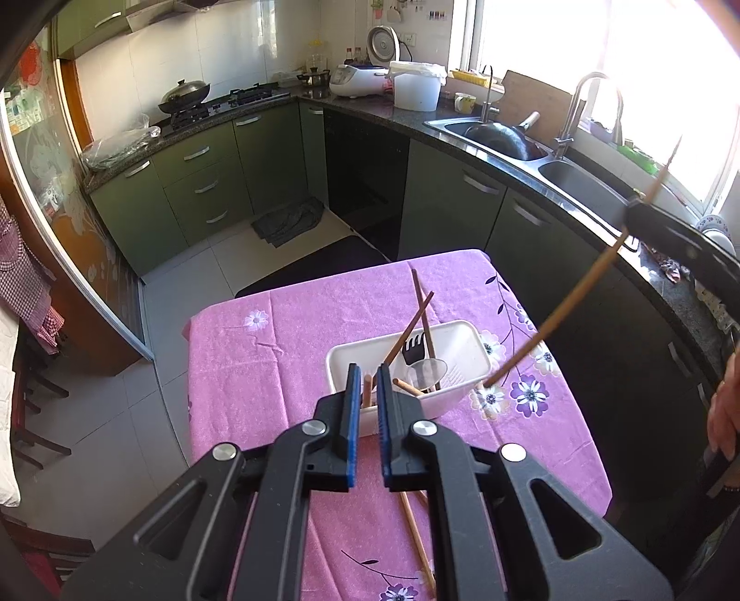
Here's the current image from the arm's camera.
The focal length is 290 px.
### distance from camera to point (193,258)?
5.2 feet

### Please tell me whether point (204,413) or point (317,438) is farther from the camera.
Point (204,413)

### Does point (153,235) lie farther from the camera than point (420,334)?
Yep

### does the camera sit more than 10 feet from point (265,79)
Nope

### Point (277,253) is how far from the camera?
5.3 feet

